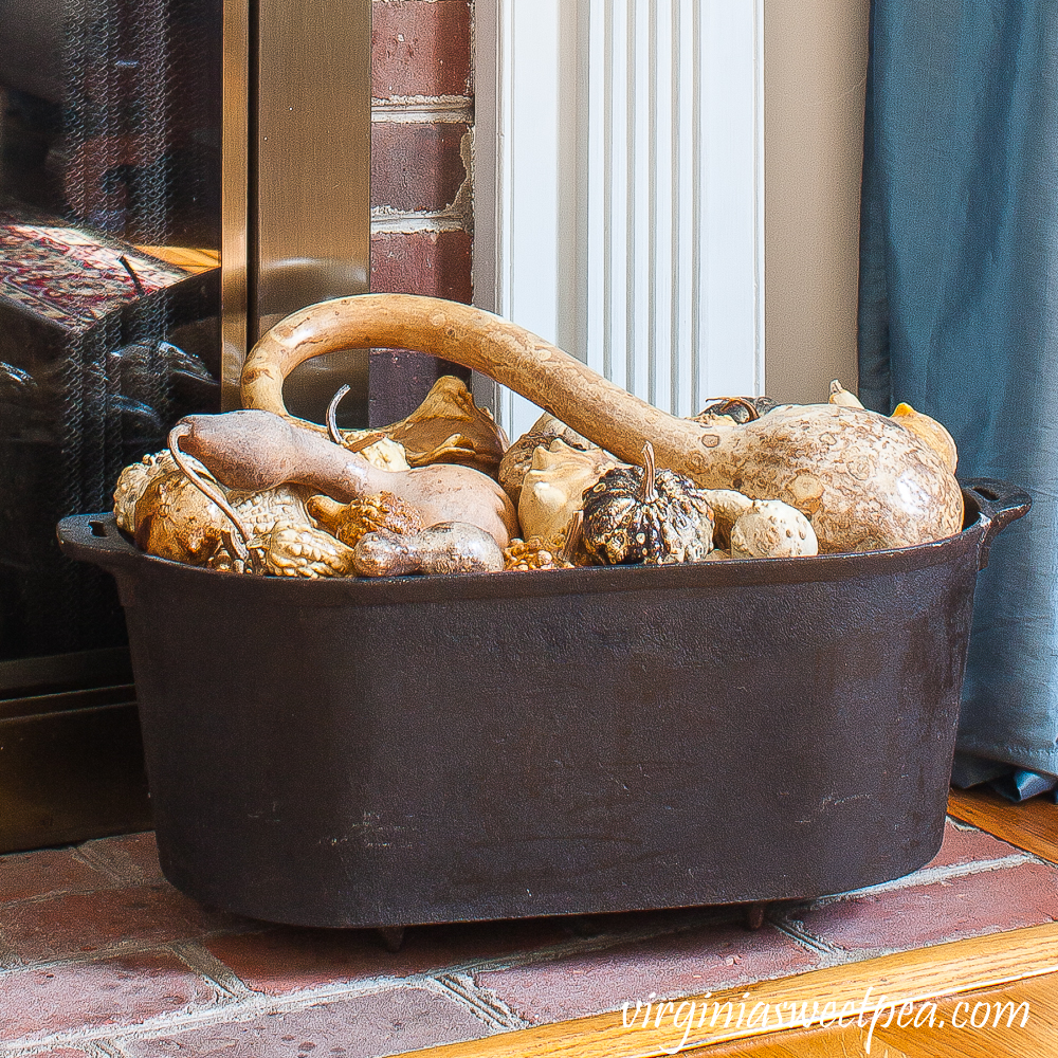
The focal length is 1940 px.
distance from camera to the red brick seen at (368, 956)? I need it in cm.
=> I'd say 112.0 centimeters.
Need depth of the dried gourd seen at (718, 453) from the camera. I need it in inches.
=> 46.0 inches, roughly.
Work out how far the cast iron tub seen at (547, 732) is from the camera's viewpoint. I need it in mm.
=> Around 1058 millimeters.
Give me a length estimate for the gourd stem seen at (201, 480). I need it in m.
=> Somewhere around 0.077 meters.
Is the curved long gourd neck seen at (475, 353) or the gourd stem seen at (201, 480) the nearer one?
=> The gourd stem is the nearer one.
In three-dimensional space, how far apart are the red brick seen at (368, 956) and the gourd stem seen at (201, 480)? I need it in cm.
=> Estimated: 29.1 centimeters.
